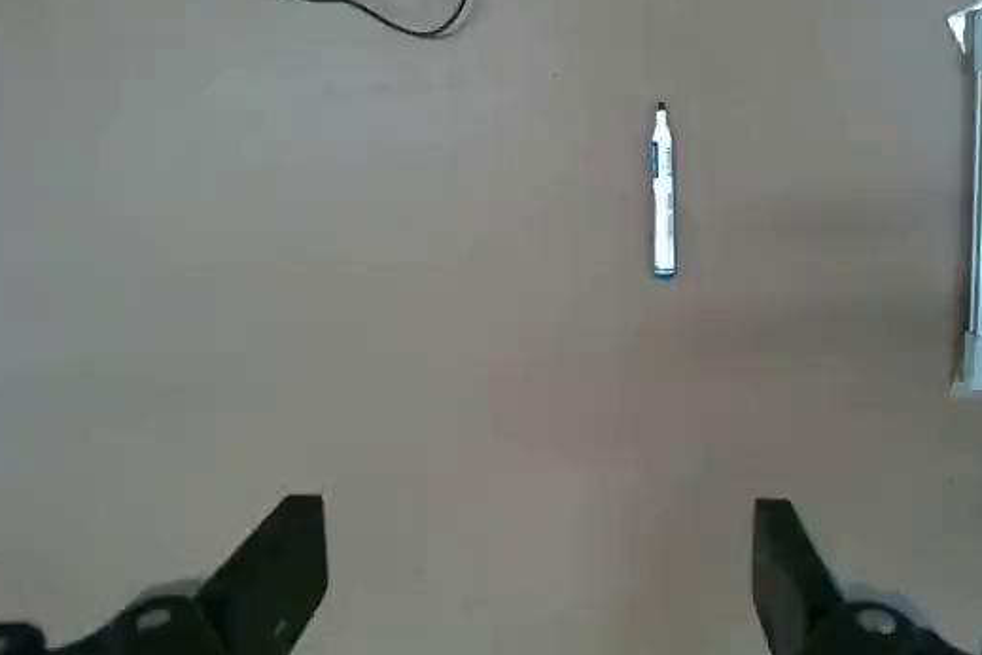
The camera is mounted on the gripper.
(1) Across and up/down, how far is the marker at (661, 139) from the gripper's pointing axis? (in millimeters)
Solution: 62mm right, then 100mm up.
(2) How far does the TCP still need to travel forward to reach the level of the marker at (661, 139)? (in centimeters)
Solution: 42.8cm.
